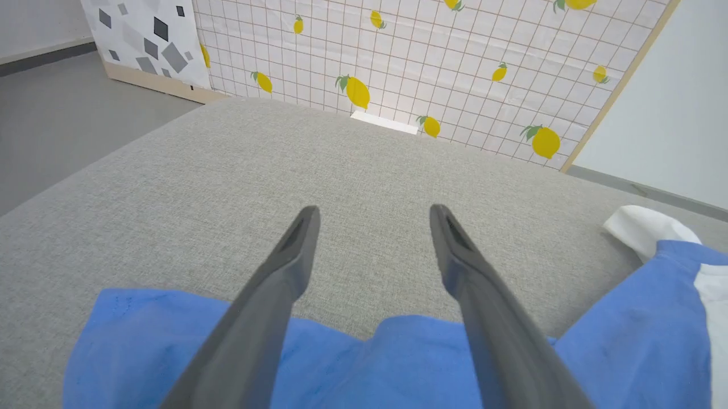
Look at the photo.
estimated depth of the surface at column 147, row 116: 98.4cm
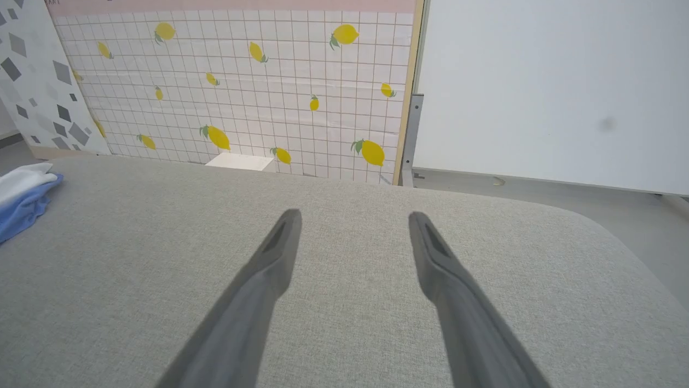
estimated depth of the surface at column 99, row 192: 40.0cm
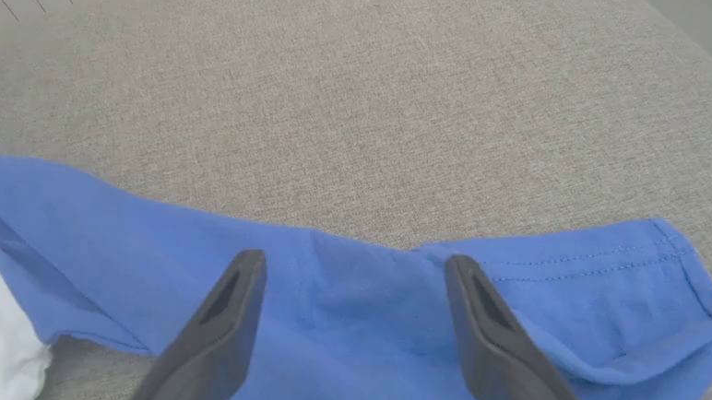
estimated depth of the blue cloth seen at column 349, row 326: 15.8cm
